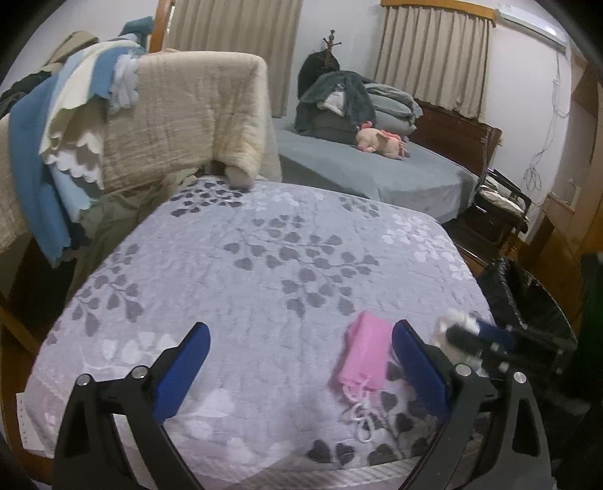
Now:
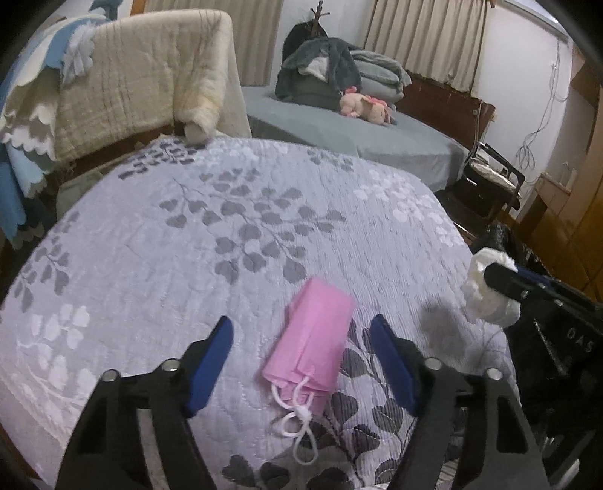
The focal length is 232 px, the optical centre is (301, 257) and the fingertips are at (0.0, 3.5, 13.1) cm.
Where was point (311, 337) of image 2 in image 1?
[367, 353]
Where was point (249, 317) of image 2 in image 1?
[319, 342]
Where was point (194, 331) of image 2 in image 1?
[276, 353]
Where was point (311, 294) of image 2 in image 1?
[365, 323]
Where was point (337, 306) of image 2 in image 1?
[382, 331]
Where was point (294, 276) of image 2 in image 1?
[346, 310]
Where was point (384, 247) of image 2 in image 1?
[409, 284]
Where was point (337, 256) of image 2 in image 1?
[375, 293]
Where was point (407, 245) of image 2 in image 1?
[426, 282]
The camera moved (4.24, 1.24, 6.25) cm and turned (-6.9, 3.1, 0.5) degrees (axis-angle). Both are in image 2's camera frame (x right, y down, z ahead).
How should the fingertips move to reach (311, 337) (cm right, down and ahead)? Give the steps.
Match in image 1: (367, 353)
Lens distortion: too large to triangulate
Depth ≈ 13.2 cm
Right of the camera ≈ 0.6 cm
Down from the camera ≈ 4.8 cm
From the fingertips = (right, down, depth) − fingertips = (0.6, 4.8, 13.2) − (0.0, 3.5, 13.1) = (0.6, 1.3, 0.1) cm
Between the fingers? maybe
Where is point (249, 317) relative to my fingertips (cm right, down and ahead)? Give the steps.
Match in image 1: (319, 342)
Lens distortion: small
With the camera's turn undone = (319, 342) rotated by (6.9, -3.1, -0.5) degrees = (307, 311)
Parallax in x = 307 − 249 = 58 px
Pixels from centre = 307 − 301 = 6 px
Depth = (focal length × move right − pixels from centre × move ahead) / parallax = (232 × 4.24 − 6 × 6.25) / 58 = (983.68 − 37.5) / 58 = 946.18 / 58 = 16.3 cm
Right of the camera ≈ -3.8 cm
Down from the camera ≈ 4.4 cm
From the fingertips = (right, down, depth) − fingertips = (-3.8, 4.4, 16.3) − (0.0, 3.5, 13.1) = (-3.8, 0.9, 3.2) cm
Between the fingers? no
